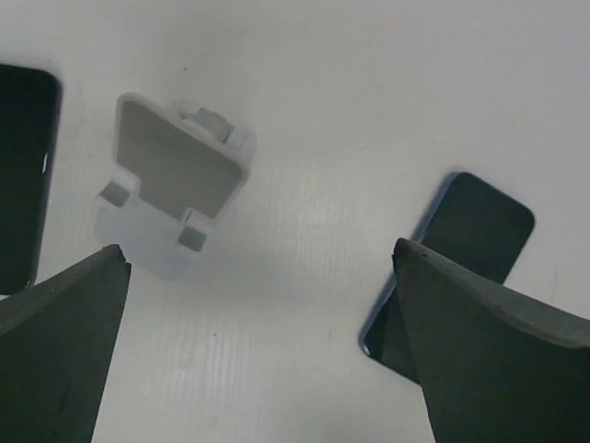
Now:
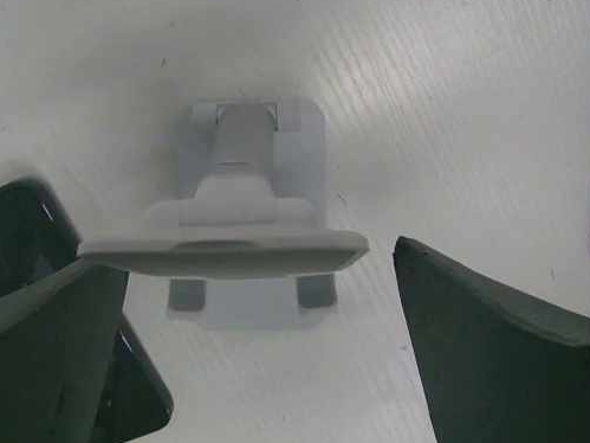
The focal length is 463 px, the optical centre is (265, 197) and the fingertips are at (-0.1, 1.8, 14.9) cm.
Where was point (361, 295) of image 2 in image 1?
[208, 274]
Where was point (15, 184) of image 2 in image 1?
[46, 73]
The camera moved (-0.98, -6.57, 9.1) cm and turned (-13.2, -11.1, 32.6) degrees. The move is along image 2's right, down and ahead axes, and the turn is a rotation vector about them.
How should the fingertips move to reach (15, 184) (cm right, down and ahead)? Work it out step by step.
Same point in image 1: (46, 73)
Lens distortion: small
Corrected for the turn = (46, 73) rotated by (13.2, 11.1, -32.6) degrees = (75, 86)
Shift in y = 86 - 184 = -98 px
Pixels from centre = 86 - 197 = -111 px
Depth = (focal length × move down - pixels from centre × move ahead) / shift = (463 × (-6.57) - (-111) × 9.1) / (-98) = (-3041.91 - (-1010.1)) / (-98) = -2031.81 / (-98) = 20.7 cm
Right of the camera = (x - centre x) × depth / focal length = (15 - 265) × 20.7 / 463 = -11.2 cm
Down from the camera = (y - centre y) × depth / focal length = (184 - 197) × 20.7 / 463 = -0.6 cm
Offset = (right, down, depth) - fingertips = (-11.2, -0.6, 20.7) - (-0.1, 1.8, 14.9) = (-11.1, -2.4, 5.8) cm
Would closing now pinch that exact spot? no
